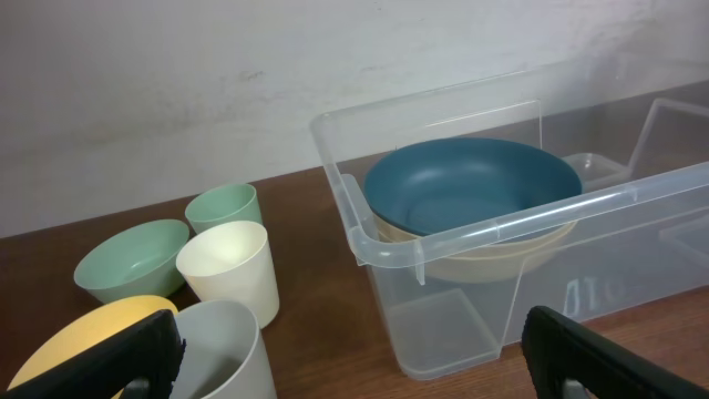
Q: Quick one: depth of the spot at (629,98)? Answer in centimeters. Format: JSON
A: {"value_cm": 42.1}
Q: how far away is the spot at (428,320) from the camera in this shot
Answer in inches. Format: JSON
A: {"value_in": 8.9}
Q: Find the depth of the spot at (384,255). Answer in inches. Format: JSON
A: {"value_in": 7.0}
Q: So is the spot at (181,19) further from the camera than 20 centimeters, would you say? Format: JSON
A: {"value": true}
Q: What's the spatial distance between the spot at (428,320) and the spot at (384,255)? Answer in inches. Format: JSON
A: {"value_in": 2.9}
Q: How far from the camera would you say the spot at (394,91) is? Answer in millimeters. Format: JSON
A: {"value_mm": 601}
